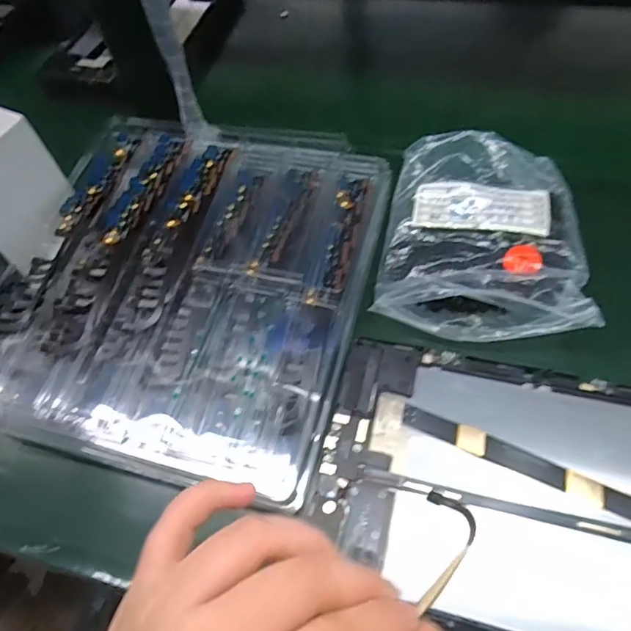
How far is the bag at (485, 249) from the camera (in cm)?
37.0
